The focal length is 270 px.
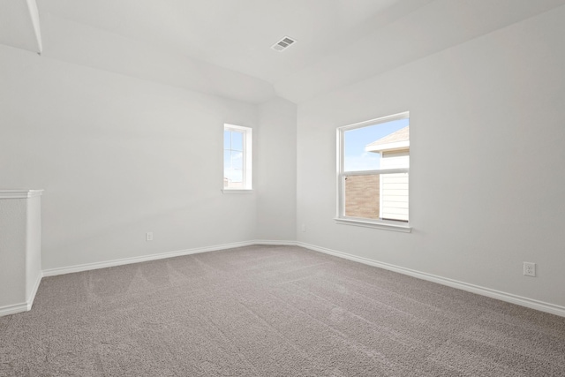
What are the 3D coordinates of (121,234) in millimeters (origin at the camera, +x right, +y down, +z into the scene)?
(-2195, 626, 3650)

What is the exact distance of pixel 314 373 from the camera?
1496mm

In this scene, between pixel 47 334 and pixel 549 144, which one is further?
pixel 549 144

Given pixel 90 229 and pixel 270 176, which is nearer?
pixel 90 229

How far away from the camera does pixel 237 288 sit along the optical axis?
280 centimetres

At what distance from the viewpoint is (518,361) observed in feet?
5.29

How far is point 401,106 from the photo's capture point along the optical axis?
3.33 m

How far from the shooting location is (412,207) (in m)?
3.22

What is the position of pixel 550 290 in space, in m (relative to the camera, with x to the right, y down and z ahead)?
(2.27, 0.87, 2.27)

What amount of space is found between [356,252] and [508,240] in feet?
5.83

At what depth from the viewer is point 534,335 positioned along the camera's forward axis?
1903 mm

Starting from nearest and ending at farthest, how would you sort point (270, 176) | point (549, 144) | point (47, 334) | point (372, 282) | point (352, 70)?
point (47, 334) → point (549, 144) → point (372, 282) → point (352, 70) → point (270, 176)

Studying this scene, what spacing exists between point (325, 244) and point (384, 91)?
95.2 inches

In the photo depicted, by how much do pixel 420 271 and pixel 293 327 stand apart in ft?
6.21

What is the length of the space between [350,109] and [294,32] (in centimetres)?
136

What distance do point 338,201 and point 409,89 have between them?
1.81m

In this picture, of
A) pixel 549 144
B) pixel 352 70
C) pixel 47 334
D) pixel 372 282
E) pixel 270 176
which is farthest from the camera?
pixel 270 176

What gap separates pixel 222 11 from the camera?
278 centimetres

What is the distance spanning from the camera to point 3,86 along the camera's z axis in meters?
2.90

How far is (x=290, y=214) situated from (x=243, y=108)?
2139mm

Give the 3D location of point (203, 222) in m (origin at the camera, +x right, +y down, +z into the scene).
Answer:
(-1.30, 0.57, 4.41)

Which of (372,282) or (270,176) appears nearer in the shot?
(372,282)

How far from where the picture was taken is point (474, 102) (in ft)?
8.88
